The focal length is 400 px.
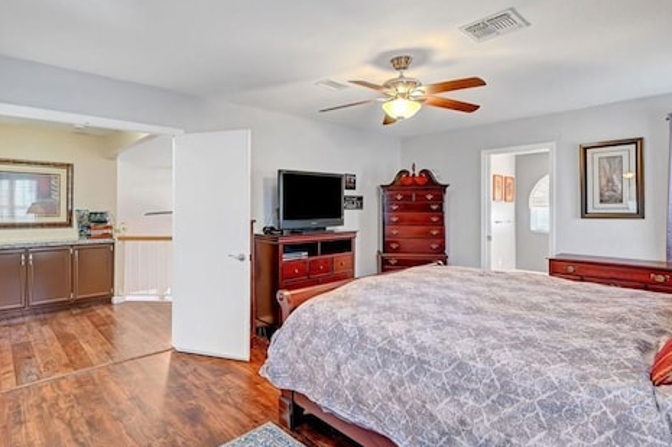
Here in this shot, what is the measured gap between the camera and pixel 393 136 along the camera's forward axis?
19.3ft

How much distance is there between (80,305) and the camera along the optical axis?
490 centimetres

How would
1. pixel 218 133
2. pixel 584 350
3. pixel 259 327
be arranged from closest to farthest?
pixel 584 350 → pixel 218 133 → pixel 259 327

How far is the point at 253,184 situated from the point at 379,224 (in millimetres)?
2152

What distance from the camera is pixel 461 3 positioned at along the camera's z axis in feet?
7.02

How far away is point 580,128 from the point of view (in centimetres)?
456

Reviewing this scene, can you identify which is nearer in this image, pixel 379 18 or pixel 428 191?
pixel 379 18

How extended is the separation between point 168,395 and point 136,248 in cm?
319

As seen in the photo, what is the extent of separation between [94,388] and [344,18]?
9.82 feet

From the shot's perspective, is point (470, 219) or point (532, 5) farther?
point (470, 219)

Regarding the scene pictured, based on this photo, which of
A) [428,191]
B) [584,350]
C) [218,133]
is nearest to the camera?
[584,350]

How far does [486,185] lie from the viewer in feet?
17.3

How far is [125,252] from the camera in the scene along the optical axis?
17.3ft

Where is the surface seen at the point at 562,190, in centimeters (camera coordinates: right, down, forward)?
(248, -38, 473)

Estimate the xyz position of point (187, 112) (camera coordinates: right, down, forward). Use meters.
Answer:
(-1.41, -1.05, 3.65)

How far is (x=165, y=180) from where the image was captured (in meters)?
6.08

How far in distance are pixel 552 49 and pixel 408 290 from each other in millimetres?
1887

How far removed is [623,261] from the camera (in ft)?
13.6

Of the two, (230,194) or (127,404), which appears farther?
(230,194)

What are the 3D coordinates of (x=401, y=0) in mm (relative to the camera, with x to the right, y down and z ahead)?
(327, -1153, 2085)

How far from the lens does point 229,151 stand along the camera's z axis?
11.3 feet

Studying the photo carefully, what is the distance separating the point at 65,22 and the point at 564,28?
2.93 metres

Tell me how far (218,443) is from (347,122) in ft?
12.4
